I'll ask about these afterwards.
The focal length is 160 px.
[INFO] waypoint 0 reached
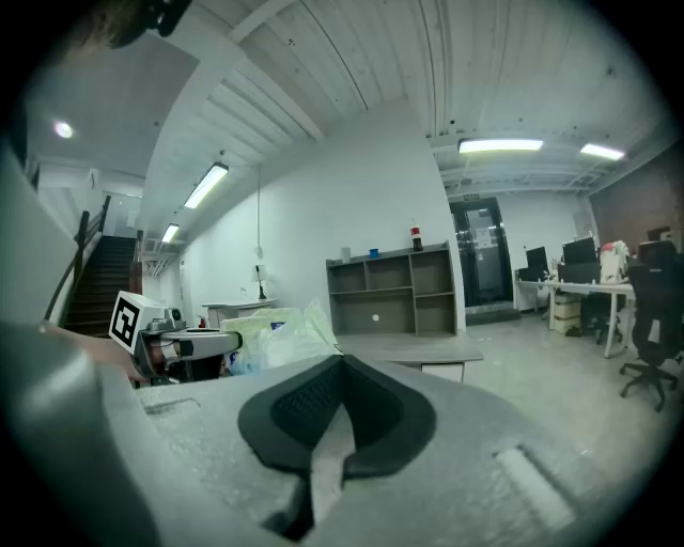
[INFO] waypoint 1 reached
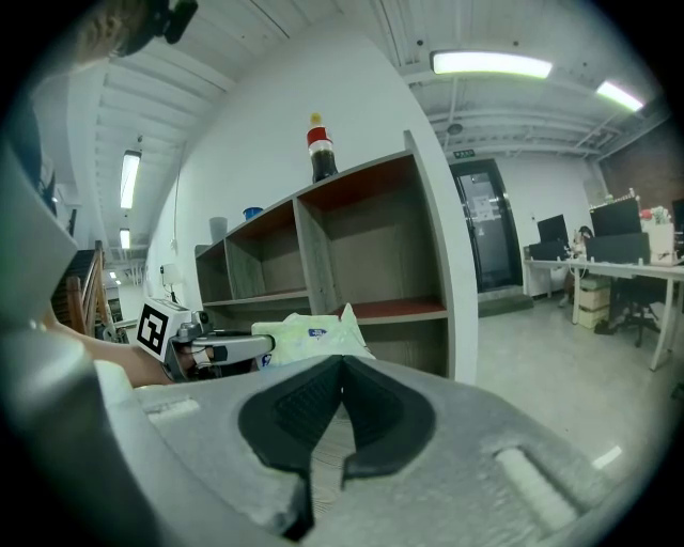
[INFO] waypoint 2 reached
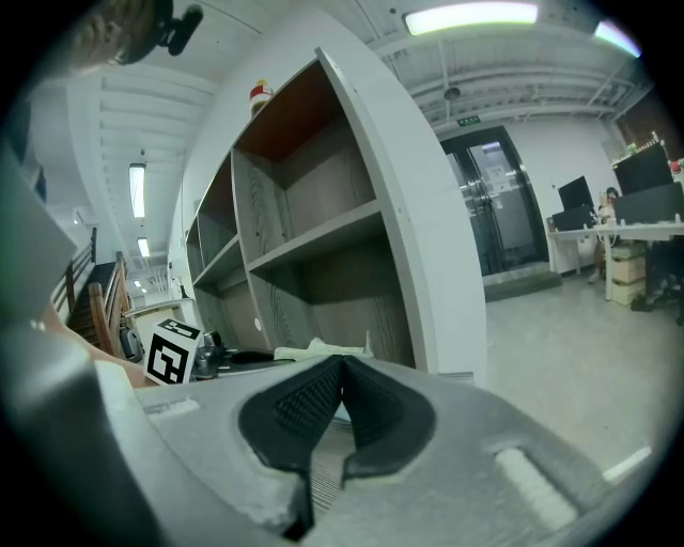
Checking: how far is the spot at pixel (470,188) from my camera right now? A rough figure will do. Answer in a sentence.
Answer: Its depth is about 211 centimetres.
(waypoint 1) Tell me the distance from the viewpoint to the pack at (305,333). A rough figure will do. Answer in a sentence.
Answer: It's 18 centimetres away.
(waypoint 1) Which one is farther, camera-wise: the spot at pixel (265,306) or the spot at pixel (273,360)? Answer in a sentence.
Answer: The spot at pixel (265,306) is further.
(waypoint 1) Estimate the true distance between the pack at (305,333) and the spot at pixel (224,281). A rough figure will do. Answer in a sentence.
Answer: They're about 72 centimetres apart.
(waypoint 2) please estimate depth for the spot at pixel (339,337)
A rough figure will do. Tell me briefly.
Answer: Approximately 35 centimetres.
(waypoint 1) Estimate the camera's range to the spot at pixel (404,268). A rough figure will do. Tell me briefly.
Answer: About 37 centimetres from the camera.
